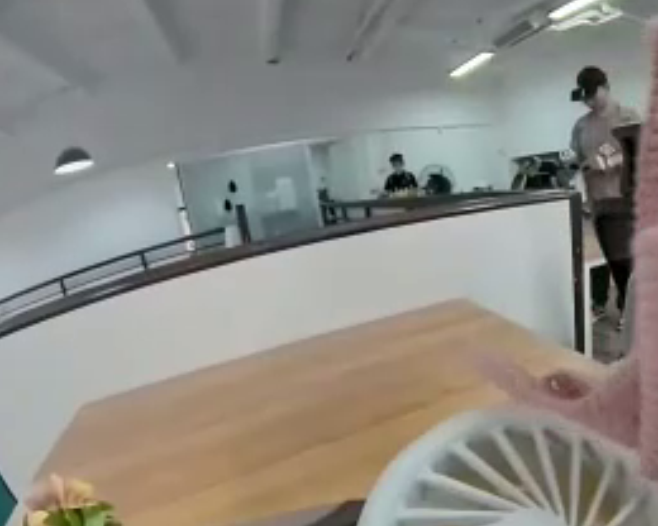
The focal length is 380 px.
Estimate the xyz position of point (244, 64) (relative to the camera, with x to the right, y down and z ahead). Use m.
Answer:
(-1.397, -2.869, 5.860)

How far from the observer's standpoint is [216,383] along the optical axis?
0.877 m

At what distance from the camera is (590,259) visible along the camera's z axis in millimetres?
1250

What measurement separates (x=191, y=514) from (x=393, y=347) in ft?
1.640

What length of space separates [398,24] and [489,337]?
532.0 cm

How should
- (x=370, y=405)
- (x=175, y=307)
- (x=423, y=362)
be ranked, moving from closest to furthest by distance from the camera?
(x=370, y=405) → (x=423, y=362) → (x=175, y=307)

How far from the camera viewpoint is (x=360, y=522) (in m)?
0.081

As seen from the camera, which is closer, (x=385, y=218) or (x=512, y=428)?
(x=512, y=428)

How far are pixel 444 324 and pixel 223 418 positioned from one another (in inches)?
19.84

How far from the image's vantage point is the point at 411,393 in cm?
60.6

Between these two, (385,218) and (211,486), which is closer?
(211,486)

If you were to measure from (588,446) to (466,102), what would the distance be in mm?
7042

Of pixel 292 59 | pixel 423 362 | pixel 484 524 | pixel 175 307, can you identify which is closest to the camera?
pixel 484 524

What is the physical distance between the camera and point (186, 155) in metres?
5.978

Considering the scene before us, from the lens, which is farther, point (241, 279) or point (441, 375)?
point (241, 279)

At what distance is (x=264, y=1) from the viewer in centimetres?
424.1

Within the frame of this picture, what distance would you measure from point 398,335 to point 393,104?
5.931 meters

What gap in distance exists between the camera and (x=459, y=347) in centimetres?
72.4

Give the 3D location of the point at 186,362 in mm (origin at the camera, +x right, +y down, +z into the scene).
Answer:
(-359, 231, 992)

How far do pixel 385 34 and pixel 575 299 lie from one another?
200.49 inches

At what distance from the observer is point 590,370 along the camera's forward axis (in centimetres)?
49.1

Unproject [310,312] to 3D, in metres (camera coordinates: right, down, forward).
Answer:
(-0.049, 0.122, 1.014)

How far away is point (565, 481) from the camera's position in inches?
2.70
